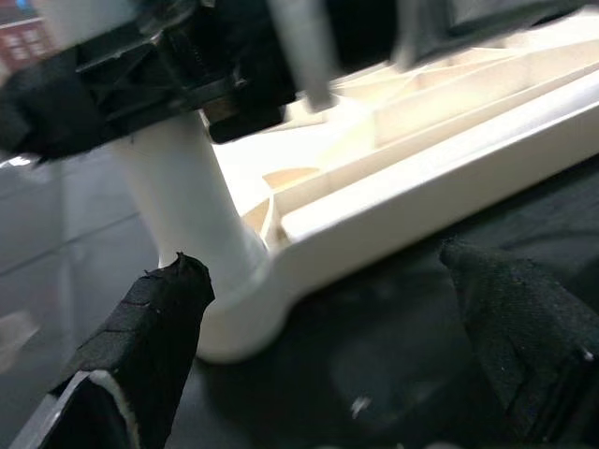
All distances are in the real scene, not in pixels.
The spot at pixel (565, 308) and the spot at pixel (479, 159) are 13.9 centimeters apart.
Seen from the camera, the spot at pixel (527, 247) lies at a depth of 18.5 centimeters.
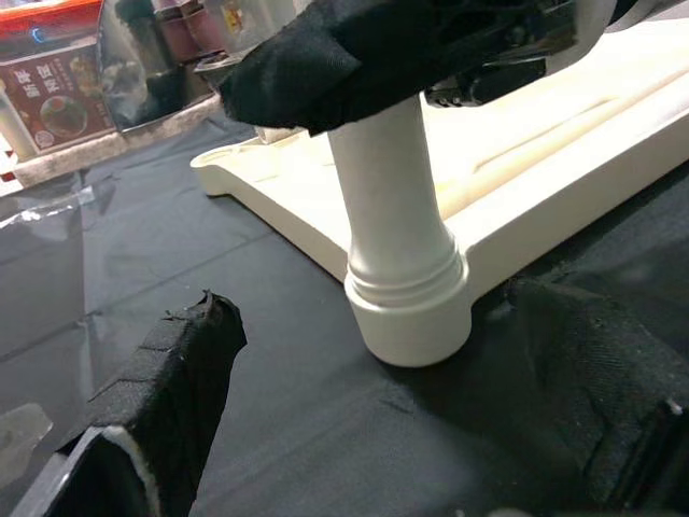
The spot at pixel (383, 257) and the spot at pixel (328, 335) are 8.0 centimeters apart.
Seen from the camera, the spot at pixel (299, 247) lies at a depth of 30.3 centimeters.
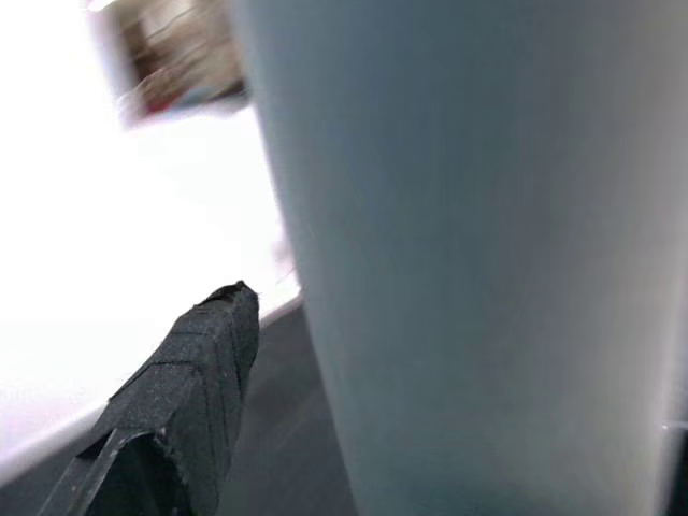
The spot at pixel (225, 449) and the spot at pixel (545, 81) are 7.9 centimeters apart.
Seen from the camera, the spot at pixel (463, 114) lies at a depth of 6.1 centimeters.
